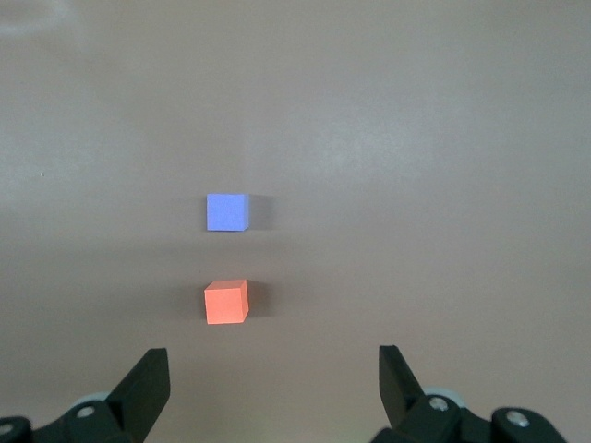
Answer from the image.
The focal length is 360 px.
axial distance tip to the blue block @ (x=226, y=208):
17.0 in
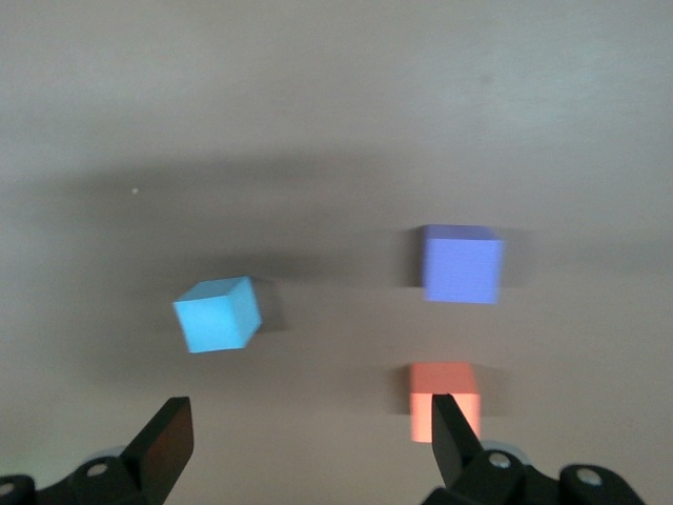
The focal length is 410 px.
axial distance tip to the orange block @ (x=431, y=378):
10.2 in
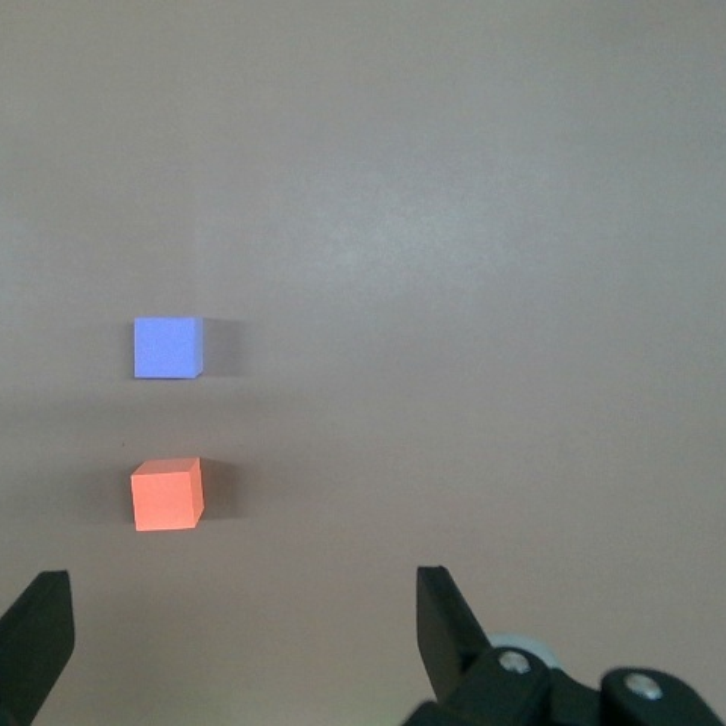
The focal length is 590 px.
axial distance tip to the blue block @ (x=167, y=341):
17.0 in
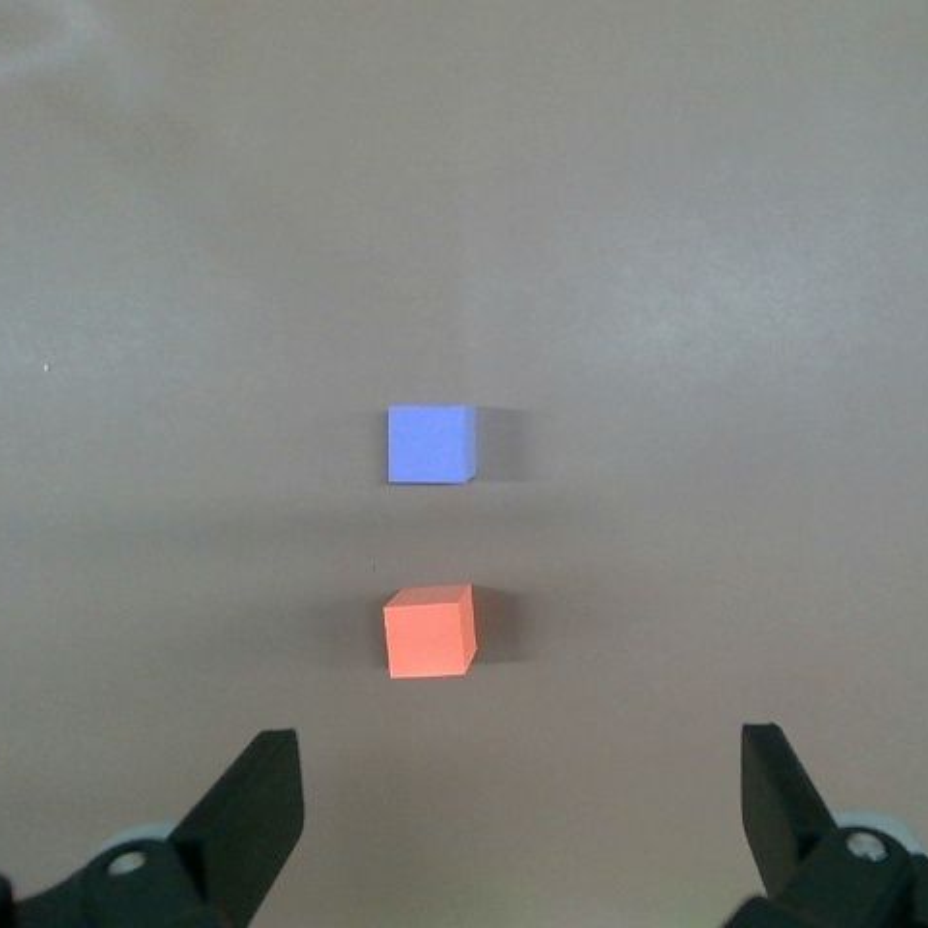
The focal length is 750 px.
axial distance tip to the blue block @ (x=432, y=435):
17.0 in
